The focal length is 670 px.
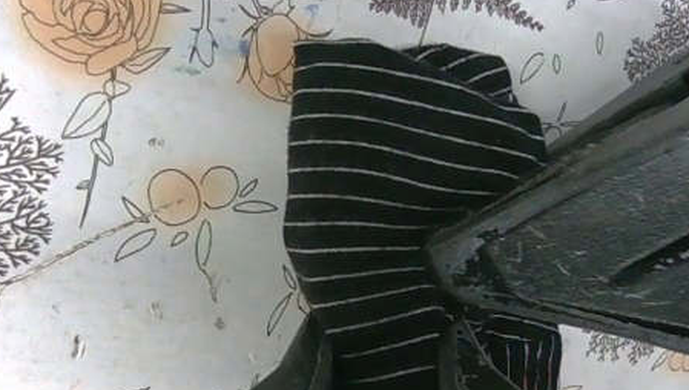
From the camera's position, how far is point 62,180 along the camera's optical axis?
0.464ft

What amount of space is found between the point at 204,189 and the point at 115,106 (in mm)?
25

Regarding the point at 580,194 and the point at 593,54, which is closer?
the point at 580,194

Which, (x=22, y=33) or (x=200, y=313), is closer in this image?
(x=22, y=33)

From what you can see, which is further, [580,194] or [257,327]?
[257,327]

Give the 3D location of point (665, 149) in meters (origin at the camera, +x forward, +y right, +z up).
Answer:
(0.113, 0.056, 0.008)

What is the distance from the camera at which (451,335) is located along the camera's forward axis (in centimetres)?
12.3

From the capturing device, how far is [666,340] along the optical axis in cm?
12.3

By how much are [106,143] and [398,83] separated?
0.204 ft

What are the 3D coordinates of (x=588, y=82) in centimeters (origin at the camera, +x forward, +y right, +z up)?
(18.5, 6.9, 3.2)

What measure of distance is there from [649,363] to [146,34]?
18.6cm

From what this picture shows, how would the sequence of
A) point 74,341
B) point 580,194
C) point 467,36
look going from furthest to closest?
point 467,36 → point 74,341 → point 580,194

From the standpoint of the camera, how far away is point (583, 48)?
18.3 cm

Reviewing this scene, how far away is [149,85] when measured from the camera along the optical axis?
5.69 inches

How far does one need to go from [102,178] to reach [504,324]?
9.2cm

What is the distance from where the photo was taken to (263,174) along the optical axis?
156mm

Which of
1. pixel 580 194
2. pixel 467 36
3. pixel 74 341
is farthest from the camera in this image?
pixel 467 36

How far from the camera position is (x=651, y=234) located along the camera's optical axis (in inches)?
4.64

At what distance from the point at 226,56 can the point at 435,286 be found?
0.067m

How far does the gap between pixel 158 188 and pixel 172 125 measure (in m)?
0.014

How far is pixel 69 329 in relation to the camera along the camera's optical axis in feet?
0.482

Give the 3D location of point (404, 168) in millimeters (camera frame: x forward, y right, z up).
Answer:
(133, 12, 5)

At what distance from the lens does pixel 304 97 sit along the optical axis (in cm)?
13.5
